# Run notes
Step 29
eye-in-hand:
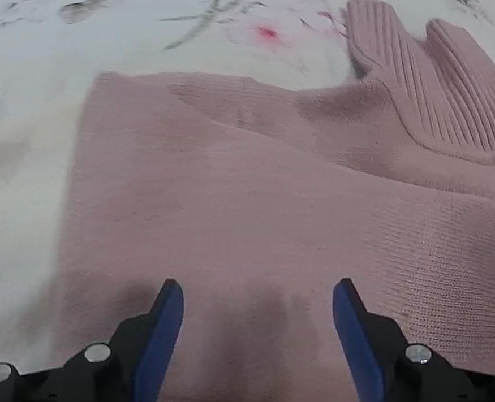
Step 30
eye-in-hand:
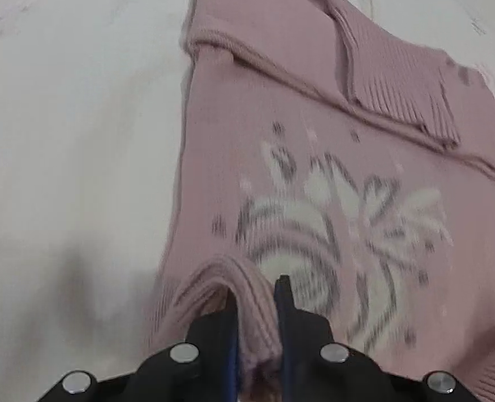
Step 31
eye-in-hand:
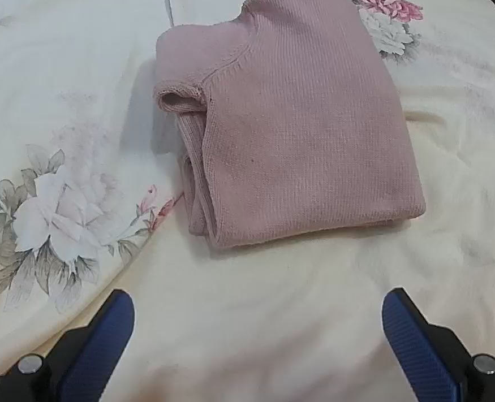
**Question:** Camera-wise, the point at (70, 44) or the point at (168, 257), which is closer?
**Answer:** the point at (168, 257)

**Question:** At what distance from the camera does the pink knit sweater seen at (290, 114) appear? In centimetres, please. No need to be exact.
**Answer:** 28 cm

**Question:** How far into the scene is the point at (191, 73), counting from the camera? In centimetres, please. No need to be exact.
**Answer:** 28 cm

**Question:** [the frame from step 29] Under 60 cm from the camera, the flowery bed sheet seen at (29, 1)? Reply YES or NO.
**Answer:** YES

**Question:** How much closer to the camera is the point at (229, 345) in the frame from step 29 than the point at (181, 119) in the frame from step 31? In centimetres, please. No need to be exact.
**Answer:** 15 cm

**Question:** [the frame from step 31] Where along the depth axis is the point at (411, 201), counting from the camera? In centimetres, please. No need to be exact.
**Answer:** 28 cm

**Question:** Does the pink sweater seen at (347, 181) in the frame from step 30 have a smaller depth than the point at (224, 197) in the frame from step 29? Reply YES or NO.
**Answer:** NO

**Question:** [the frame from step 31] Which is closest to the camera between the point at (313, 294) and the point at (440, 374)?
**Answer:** the point at (440, 374)

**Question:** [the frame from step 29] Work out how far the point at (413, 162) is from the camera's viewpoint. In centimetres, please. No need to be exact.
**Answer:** 20 cm

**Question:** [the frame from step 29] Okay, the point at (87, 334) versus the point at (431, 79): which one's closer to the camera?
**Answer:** the point at (87, 334)

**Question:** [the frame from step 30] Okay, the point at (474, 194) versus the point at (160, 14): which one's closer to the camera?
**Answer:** the point at (160, 14)

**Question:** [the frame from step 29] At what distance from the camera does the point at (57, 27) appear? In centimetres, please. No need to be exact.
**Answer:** 21 cm

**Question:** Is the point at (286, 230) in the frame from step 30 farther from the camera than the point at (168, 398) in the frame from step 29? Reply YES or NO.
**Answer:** YES

